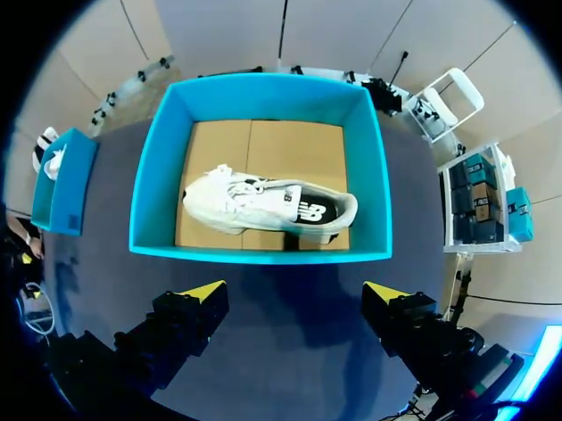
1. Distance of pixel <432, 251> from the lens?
366 mm, roughly.
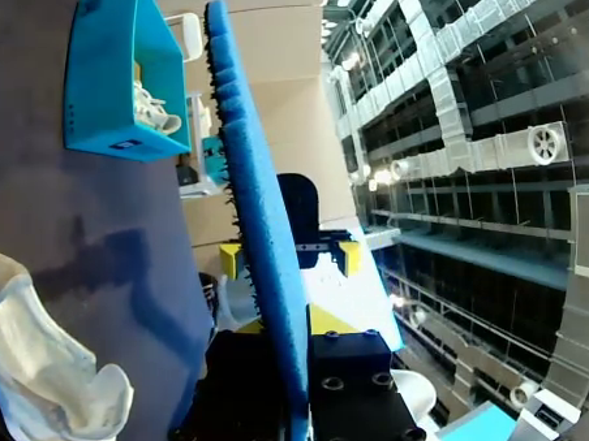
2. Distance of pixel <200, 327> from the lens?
885 mm, roughly.
